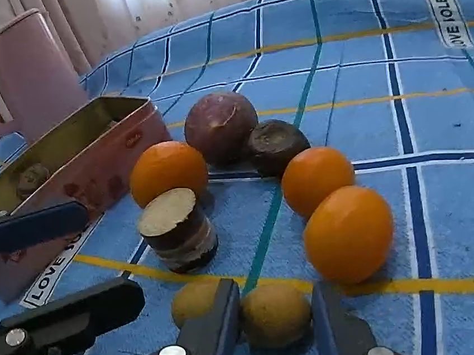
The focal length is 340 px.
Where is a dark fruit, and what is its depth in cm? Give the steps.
Pixel: (273, 143)
Edge pixels: (254, 166), (293, 125)
Span in the image = √((293 − 254)² + (166 − 125)²) = 57 px
Physical span ≈ 3.4 cm
Depth = focal length × physical span ÷ span in the image = 340 × 3.4 ÷ 57 = 20.3 cm
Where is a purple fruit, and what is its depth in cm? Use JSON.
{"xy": [220, 123], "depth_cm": 20.0}
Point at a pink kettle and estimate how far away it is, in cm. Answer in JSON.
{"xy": [34, 90], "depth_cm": 43.5}
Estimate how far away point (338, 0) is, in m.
0.351
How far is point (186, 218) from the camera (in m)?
0.154
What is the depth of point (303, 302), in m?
0.116
